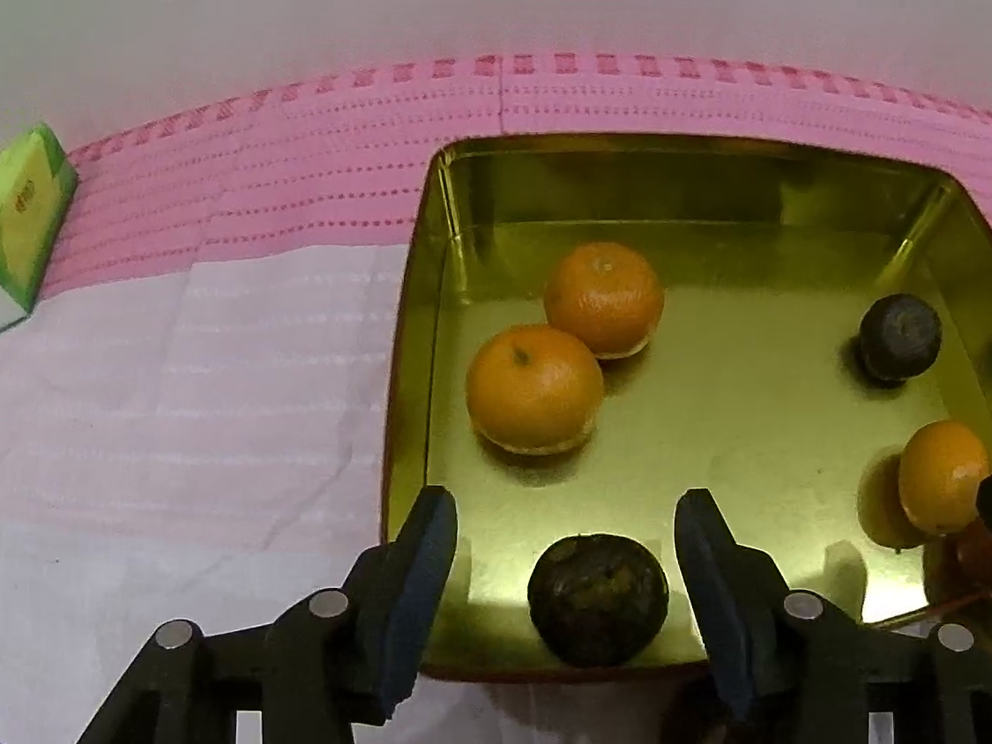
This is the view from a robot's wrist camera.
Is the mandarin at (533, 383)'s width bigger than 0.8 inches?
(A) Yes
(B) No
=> A
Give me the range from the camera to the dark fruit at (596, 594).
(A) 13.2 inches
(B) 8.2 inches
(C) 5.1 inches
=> C
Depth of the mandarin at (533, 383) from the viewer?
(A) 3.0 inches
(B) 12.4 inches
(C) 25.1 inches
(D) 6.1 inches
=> D
